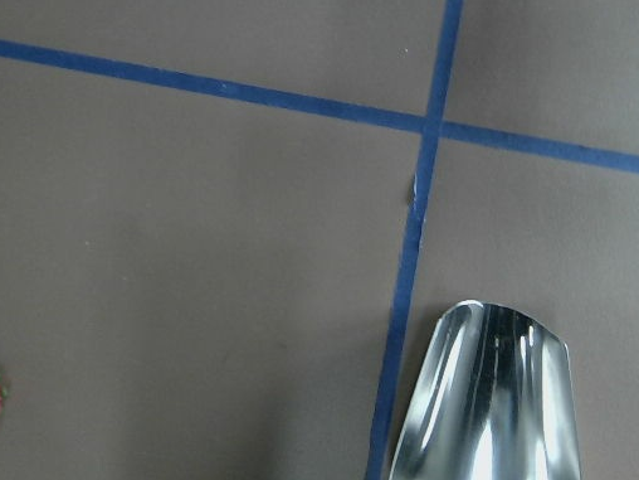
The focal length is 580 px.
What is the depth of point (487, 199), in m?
0.335
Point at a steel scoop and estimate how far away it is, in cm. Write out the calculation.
Pixel: (487, 435)
Opposite edges: (411, 401), (571, 401)
Size in pixels = 571 - 411 = 160 px
Actual size ≈ 8.6 cm
Depth = focal length × actual size / size in pixels = 580 × 8.6 / 160 = 31.2 cm
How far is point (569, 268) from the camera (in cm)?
33.2
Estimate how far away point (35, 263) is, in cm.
33.3
